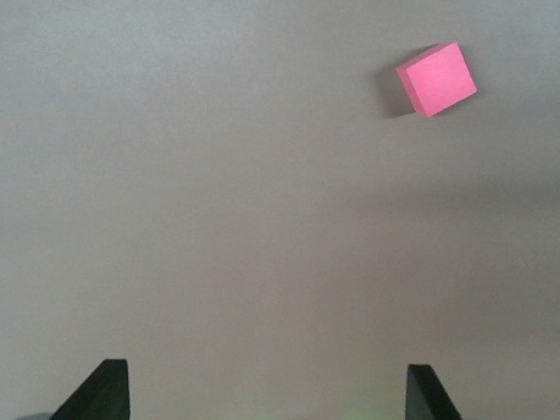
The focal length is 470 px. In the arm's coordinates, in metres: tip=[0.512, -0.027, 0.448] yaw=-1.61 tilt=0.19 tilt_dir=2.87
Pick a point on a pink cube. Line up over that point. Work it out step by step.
Pink cube: at (437, 78)
Where the gripper would land: (304, 165)
Error right in the image ≈ 0.147 m
Error up in the image ≈ 0.103 m
Image right, in the arm's axes = (cos(yaw), sin(yaw)) = (cos(-1.61), sin(-1.61)) = (-0.039, -0.999)
Image up, in the arm's axes = (-sin(yaw), cos(yaw)) = (0.999, -0.039)
Move = error right × image right + error up × image up = 0.147 × (-0.039, -0.999) + 0.103 × (0.999, -0.039) = (0.097, -0.151) m
New position = tip + move = (0.512, -0.027) + (0.097, -0.151) = (0.609, -0.178) m
Length of the move = √(0.097² + (-0.151)²) = 0.179 m
Lined up before moving (within 0.02 m)? 0.179 ≥ 0.02, so no
